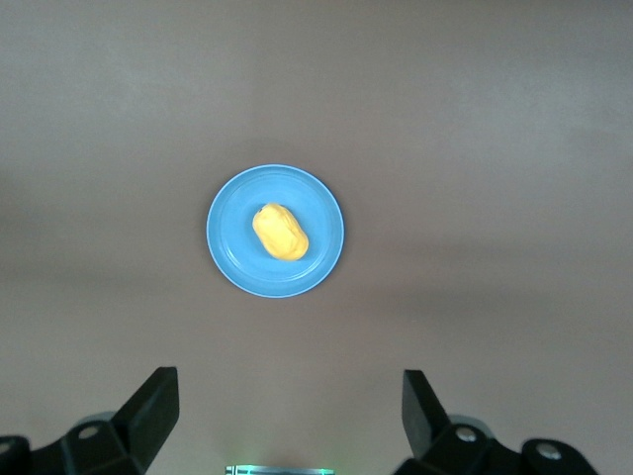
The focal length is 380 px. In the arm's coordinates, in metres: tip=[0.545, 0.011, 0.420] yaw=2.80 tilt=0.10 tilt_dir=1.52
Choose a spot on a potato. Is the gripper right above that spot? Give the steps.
Potato: pixel (280, 233)
Going straight down, the gripper lands at: (300, 220)
Gap right in the image ~ -0.028 m
Gap up in the image ~ -0.009 m
Image right, in the arm's axes = (cos(yaw), sin(yaw)) = (cos(2.80), sin(2.80)) = (-0.942, 0.335)
Image up, in the arm's axes = (-sin(yaw), cos(yaw)) = (-0.335, -0.942)
Move = gap right * image right + gap up * image up = -0.028 * (-0.942, 0.335) + (-0.009) * (-0.335, -0.942) = (0.029, -0.001) m
Target = tip + move = (0.545, 0.011) + (0.029, -0.001) = (0.574, 0.010) m
Distance to move = sqrt(0.029**2 + (-0.001)**2) = 0.029 m
Lined up (within 0.02 m)? 0.029 >= 0.02, so no
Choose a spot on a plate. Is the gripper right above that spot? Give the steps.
Plate: pixel (240, 256)
Going straight down, the gripper lands at: (300, 220)
Gap right in the image ~ -0.091 m
Gap up in the image ~ -0.054 m
Image right, in the arm's axes = (cos(yaw), sin(yaw)) = (cos(2.80), sin(2.80)) = (-0.942, 0.335)
Image up, in the arm's axes = (-sin(yaw), cos(yaw)) = (-0.335, -0.942)
Move = gap right * image right + gap up * image up = -0.091 * (-0.942, 0.335) + (-0.054) * (-0.335, -0.942) = (0.104, 0.020) m
Target = tip + move = (0.545, 0.011) + (0.104, 0.020) = (0.649, 0.031) m
Distance to move = sqrt(0.104**2 + 0.020**2) = 0.106 m
Lined up (within 0.02 m)? 0.106 >= 0.02, so no
